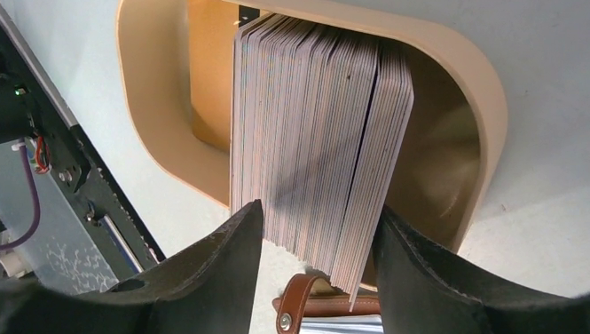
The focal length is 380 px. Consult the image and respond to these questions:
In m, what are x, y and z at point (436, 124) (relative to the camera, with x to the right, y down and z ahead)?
(0.058, -0.017, 0.154)

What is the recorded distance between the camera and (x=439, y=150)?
0.515ft

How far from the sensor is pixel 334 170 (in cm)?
13.3

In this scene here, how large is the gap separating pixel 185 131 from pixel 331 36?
0.134 m

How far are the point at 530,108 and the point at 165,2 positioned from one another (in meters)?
0.178

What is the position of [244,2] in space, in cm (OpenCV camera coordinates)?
(-1.8, -5.9, 13.8)

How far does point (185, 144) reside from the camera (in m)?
0.236

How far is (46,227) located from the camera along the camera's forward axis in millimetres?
578

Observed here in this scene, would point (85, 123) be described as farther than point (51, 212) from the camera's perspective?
No

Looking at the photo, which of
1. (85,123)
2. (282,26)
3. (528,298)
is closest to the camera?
(528,298)

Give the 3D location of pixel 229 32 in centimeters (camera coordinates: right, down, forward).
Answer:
(-3.3, -6.8, 19.6)

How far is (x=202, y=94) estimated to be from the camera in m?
0.225

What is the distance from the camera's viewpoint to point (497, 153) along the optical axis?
0.412ft

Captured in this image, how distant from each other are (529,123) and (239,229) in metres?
0.110

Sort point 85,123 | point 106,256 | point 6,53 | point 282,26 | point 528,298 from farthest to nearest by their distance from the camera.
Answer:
point 106,256
point 6,53
point 85,123
point 282,26
point 528,298

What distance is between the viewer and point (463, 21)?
0.135m

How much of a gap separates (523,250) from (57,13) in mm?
374

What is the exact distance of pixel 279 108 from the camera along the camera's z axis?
0.137m

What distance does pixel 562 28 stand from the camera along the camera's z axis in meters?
0.117

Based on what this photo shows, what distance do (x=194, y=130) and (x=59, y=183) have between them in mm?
306

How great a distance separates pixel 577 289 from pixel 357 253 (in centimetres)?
9.1

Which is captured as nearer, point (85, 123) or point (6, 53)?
point (85, 123)
